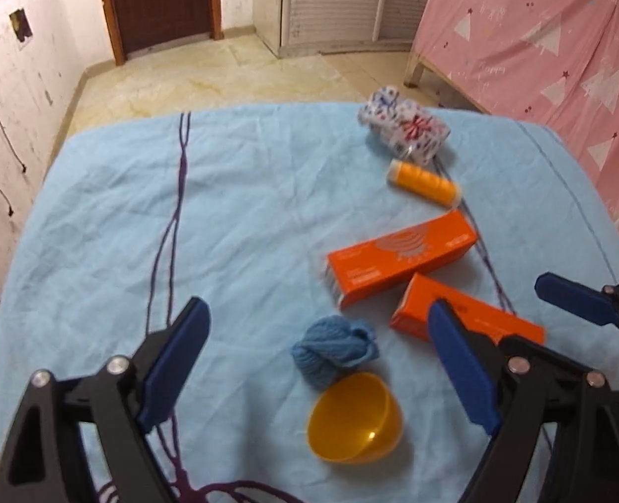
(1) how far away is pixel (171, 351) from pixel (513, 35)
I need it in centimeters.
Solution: About 163.7 centimetres, straight-line.
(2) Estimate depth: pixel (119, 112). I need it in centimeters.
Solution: The camera is 141.0 centimetres from pixel (119, 112).
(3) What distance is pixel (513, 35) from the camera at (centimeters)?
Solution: About 90.7 centimetres from the camera.
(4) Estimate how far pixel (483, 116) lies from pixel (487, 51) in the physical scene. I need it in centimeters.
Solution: Straight line: 131.4 centimetres.
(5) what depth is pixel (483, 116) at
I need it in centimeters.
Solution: I'd estimate 28.0 centimetres.
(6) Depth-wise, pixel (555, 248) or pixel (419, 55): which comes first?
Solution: Pixel (555, 248) is in front.
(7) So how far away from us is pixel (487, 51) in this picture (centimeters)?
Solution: 106.8 centimetres.
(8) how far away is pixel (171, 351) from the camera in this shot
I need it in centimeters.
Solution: Its depth is about 8.2 centimetres.
